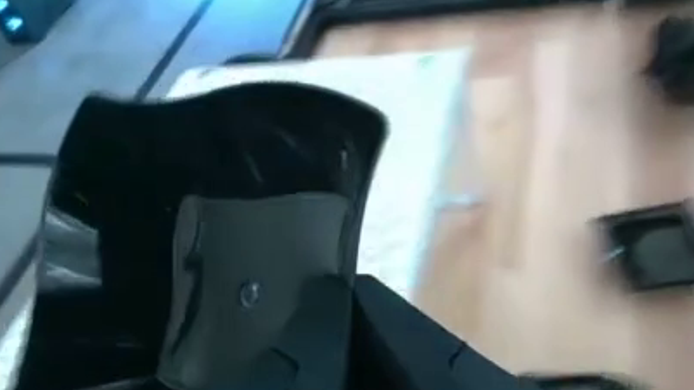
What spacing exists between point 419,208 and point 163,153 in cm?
16.2

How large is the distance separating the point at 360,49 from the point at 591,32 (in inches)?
9.16

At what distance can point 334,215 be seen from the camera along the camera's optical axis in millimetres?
129

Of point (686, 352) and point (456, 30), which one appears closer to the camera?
point (686, 352)

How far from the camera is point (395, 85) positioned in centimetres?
35.6

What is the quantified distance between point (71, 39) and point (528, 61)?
2998 mm

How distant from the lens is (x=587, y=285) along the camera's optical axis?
1.263ft

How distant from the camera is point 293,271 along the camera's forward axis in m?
0.13

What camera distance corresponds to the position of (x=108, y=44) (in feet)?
9.07

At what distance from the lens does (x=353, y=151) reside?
0.13 metres

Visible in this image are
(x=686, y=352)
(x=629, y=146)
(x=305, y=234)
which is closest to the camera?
(x=305, y=234)

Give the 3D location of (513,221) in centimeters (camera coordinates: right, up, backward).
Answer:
(12.4, -2.0, -43.4)

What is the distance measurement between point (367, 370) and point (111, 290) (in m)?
0.09

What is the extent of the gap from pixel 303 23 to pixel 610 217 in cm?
42.1

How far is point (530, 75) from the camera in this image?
1.768 ft

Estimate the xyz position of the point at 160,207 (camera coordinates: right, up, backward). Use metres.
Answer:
(-0.051, -0.003, -0.149)

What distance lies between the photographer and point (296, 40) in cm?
65.3

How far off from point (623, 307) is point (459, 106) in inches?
6.61

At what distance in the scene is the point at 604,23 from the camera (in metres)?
0.56

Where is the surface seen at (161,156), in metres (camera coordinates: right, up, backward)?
(-0.050, 0.010, -0.147)

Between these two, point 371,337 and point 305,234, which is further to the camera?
point 305,234

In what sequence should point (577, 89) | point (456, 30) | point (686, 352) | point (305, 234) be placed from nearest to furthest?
point (305, 234) → point (686, 352) → point (577, 89) → point (456, 30)

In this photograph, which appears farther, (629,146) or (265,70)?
(629,146)
